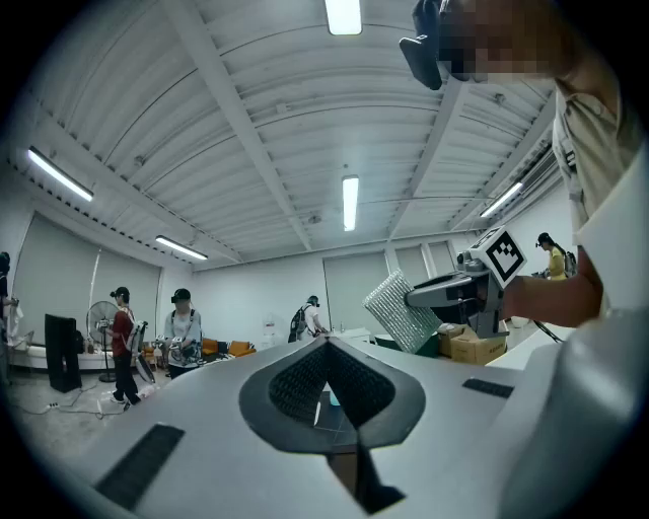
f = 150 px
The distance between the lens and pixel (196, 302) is 3737 mm.
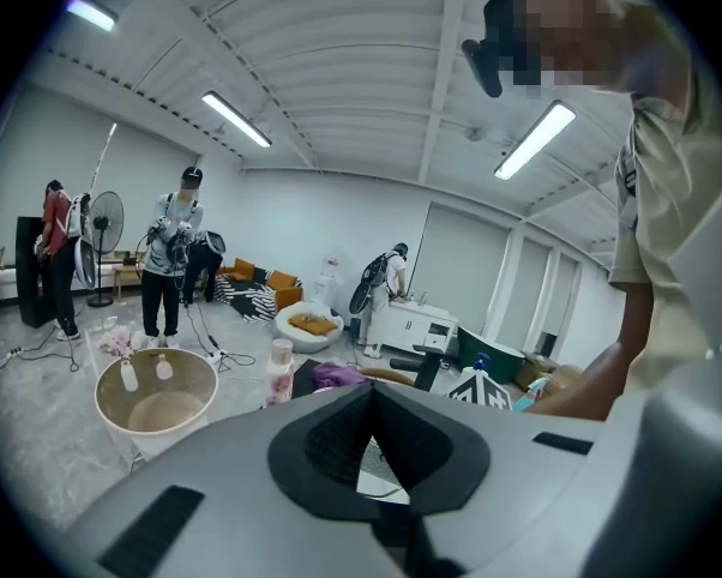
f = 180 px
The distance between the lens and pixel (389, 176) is 2687 mm.
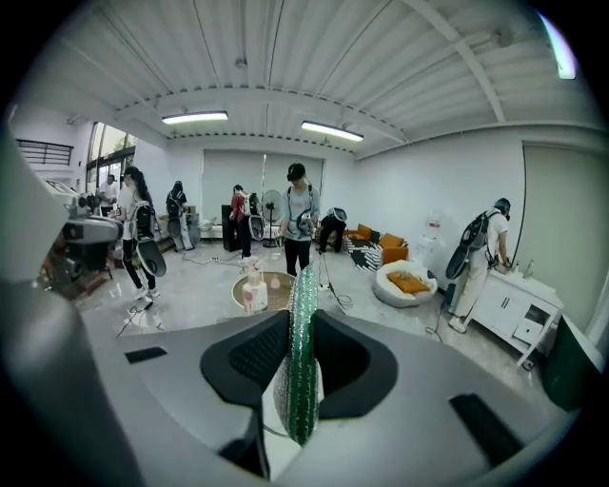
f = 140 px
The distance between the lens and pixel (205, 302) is 1501 mm.
